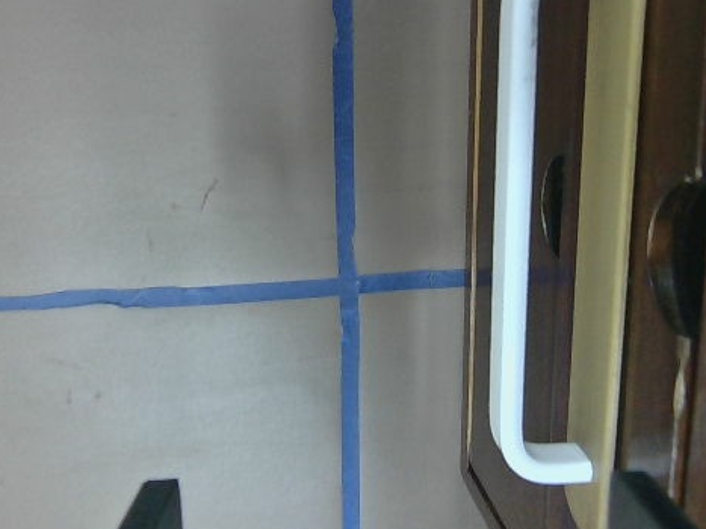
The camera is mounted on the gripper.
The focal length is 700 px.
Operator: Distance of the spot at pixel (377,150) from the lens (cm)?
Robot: 35.7 cm.
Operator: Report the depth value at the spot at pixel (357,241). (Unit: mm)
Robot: 367 mm.
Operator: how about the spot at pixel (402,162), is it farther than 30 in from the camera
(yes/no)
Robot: No.
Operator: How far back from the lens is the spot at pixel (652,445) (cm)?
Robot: 19.6 cm.
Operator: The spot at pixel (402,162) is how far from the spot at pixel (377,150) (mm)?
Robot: 15 mm.
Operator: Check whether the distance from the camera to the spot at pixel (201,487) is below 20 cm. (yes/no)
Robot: No.
